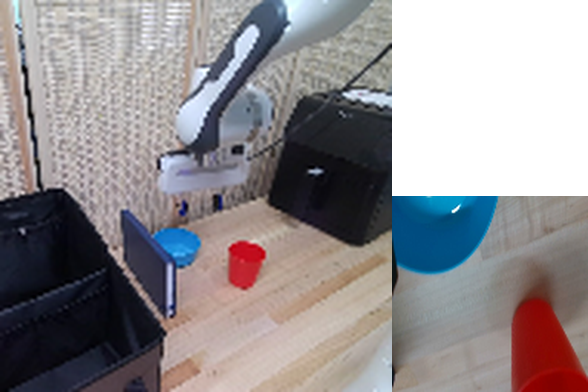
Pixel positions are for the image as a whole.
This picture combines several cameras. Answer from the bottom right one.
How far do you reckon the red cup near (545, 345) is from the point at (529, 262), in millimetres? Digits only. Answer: 66
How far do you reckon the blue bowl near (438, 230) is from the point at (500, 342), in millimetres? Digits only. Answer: 116
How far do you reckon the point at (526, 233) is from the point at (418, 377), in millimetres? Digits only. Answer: 184
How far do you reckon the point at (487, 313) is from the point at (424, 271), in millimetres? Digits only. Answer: 82
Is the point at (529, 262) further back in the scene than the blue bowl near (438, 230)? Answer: Yes.
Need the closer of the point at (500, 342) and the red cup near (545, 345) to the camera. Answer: red cup near (545, 345)
